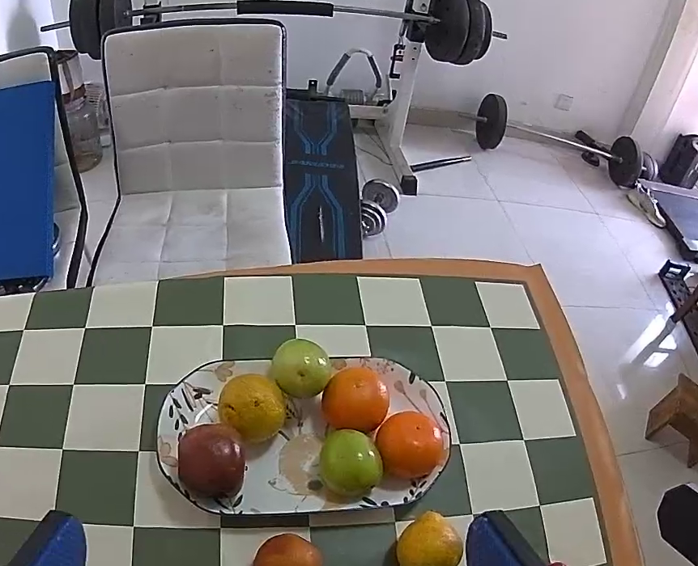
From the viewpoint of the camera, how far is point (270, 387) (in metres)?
0.425

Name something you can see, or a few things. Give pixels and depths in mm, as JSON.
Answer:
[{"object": "white chair", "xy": [197, 148], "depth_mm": 1108}, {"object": "dark red apple", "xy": [211, 459], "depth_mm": 364}, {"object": "flowered oval plate", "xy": [420, 390], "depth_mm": 495}, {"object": "yellow-green citrus", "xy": [428, 544], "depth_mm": 361}]

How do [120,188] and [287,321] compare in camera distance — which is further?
[120,188]

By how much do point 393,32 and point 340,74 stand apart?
31.9 centimetres

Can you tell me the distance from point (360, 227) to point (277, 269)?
1.034 m

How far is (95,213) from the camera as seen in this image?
1166 millimetres

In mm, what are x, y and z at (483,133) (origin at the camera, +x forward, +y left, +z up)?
(2407, -693, 774)

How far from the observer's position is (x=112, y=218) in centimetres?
107.1

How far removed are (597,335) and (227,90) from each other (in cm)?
148.7

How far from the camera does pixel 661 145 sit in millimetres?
2617

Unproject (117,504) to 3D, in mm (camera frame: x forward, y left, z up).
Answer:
(382, 208, -199)

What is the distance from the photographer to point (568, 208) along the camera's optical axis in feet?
7.324

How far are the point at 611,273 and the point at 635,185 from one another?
87.3cm

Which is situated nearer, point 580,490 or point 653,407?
point 580,490

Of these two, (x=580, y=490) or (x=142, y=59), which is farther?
(x=142, y=59)

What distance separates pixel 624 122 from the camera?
259.6 cm

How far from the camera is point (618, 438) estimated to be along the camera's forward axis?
4.608 feet

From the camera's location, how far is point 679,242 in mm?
2248
